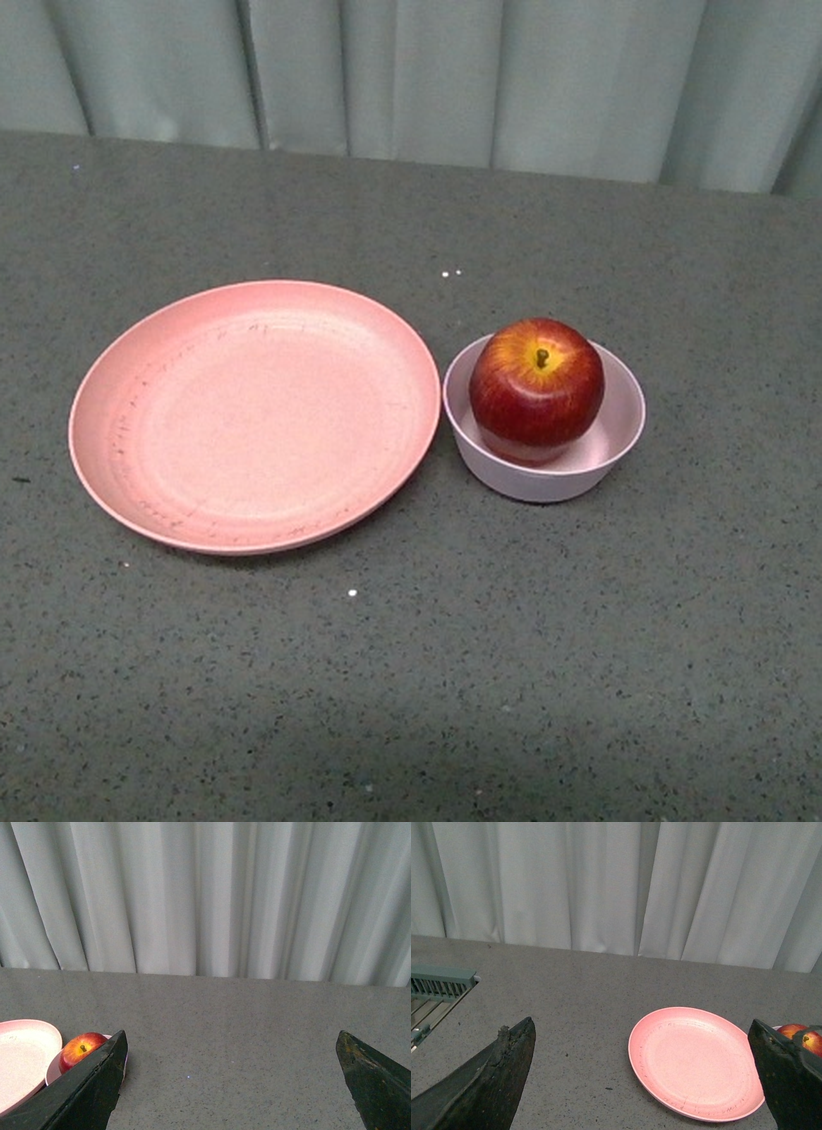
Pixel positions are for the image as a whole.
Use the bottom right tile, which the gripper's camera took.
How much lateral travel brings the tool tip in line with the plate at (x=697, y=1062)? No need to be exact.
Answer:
13cm right
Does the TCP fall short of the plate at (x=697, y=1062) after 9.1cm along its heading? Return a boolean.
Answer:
true
